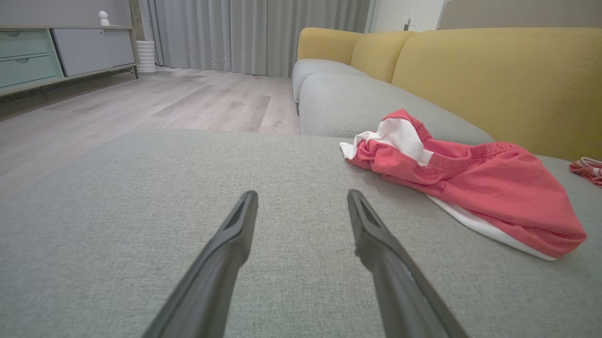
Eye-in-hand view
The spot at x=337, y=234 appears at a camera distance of 213 millimetres.
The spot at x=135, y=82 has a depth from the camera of 2301 millimetres.
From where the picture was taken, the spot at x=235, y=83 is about 2719 millimetres away.
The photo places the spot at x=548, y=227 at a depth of 201 millimetres.
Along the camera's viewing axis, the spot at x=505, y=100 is 716 millimetres out.
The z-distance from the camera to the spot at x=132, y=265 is 172 millimetres.
